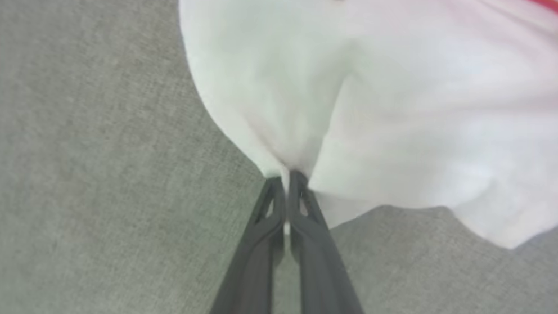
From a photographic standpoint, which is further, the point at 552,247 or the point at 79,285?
the point at 79,285

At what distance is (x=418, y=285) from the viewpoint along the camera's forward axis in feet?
0.342

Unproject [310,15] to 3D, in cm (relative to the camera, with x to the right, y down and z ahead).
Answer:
(1.0, -4.5, 8.6)

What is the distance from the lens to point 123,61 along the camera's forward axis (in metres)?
0.102

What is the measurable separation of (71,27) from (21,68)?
0.029 meters

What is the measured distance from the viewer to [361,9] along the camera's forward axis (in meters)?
0.084

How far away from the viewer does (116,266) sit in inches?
4.80

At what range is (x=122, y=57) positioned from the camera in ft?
0.334

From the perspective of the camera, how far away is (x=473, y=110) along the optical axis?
8.6 cm

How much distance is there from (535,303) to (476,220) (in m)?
0.051

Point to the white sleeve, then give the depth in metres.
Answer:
[392,107], 0.090 metres

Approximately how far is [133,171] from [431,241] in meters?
0.118

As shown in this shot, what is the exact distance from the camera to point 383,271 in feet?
0.343

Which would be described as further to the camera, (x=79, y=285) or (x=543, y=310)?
(x=79, y=285)

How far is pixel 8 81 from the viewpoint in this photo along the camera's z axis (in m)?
0.114

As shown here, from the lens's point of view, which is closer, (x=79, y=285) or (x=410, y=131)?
(x=410, y=131)

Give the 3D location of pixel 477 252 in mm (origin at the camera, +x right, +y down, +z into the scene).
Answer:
(77, 37, 98)
